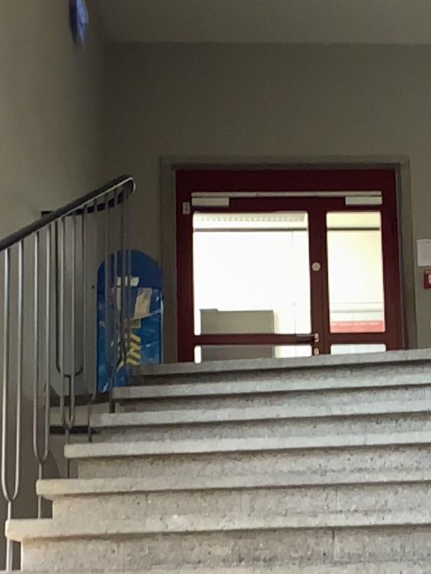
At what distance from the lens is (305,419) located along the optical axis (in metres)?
4.33

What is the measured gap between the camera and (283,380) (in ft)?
15.8

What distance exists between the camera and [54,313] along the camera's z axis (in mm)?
4750

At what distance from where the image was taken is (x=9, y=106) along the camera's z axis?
5.02m

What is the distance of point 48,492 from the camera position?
381 cm

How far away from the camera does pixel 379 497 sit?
362 centimetres
